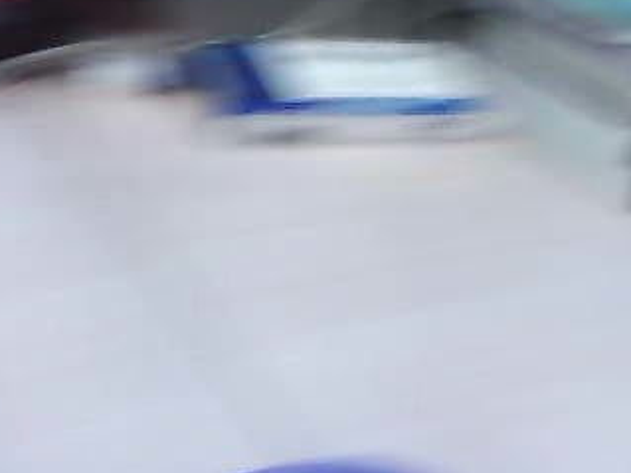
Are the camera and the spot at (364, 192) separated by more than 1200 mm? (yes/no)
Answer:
No
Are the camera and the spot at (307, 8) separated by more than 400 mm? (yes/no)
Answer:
Yes
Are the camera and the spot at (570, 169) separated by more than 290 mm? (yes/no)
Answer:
Yes
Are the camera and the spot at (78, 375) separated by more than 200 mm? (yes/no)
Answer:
Yes
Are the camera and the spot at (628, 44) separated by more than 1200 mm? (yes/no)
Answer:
No
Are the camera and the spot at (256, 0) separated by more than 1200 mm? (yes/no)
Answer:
No
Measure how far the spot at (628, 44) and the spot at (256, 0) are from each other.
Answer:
My estimate is 273 mm.
